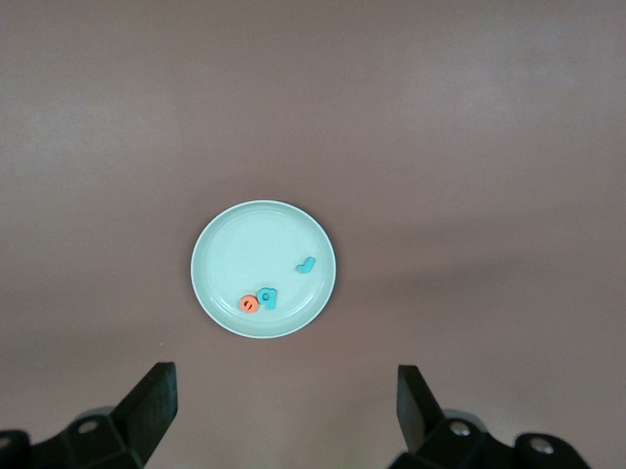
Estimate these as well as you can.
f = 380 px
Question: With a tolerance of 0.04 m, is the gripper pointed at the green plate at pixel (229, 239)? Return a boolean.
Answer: false

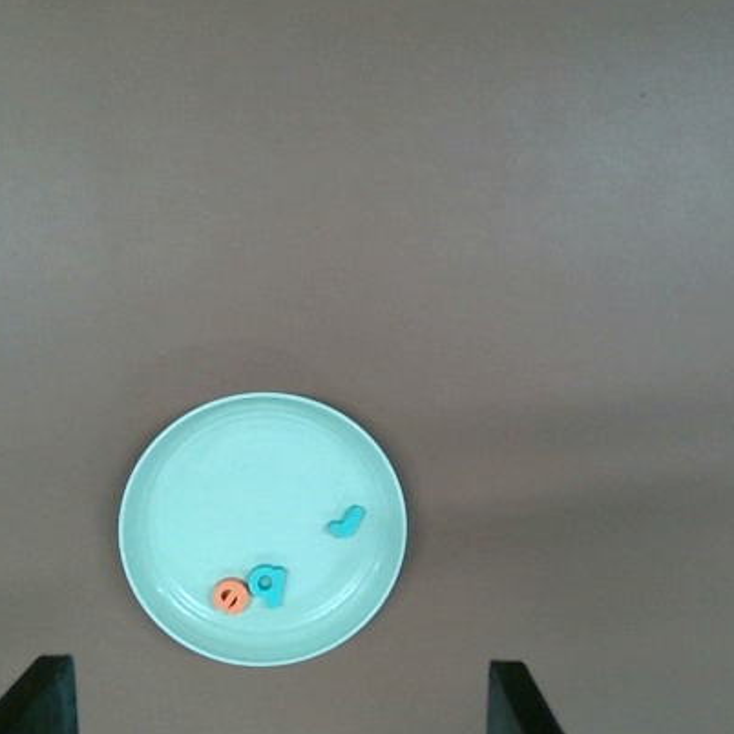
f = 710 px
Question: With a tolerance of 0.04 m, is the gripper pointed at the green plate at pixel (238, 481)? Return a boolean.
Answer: false

